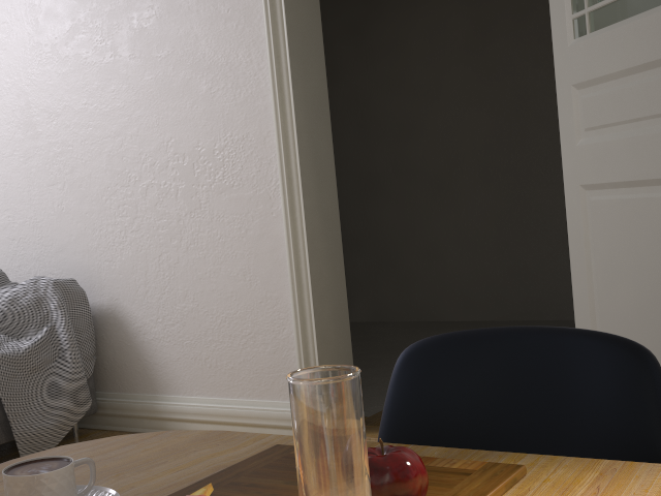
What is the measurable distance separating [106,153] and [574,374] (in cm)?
341

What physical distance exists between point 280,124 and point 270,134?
0.28 feet

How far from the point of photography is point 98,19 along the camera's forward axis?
4.17 meters

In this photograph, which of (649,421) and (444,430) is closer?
(649,421)

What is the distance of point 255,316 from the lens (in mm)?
3851

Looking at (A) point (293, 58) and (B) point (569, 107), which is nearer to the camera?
(B) point (569, 107)

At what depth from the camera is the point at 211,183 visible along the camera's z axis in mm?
3910

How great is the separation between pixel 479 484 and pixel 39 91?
13.5 feet

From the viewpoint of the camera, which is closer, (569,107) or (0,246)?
(569,107)

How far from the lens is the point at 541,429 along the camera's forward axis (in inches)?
45.5

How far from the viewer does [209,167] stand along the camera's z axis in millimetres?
3909

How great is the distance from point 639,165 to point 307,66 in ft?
5.15

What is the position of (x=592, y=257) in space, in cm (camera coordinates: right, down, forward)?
(83, 3, 294)

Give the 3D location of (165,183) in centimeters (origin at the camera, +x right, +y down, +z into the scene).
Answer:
(-73, -29, 405)

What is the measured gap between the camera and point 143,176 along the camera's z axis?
4.12m

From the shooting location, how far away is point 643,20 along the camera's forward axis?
2.53m

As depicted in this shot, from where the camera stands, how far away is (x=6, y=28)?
451 centimetres

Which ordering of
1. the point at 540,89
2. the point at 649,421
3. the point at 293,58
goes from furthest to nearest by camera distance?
1. the point at 540,89
2. the point at 293,58
3. the point at 649,421

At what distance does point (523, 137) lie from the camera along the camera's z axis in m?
6.66

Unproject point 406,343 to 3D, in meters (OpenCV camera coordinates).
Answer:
(0.51, 0.65, 6.22)

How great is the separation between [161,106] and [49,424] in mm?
1462

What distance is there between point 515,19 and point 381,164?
1.50 metres

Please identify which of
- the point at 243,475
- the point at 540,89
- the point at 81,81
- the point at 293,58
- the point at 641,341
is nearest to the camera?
the point at 243,475
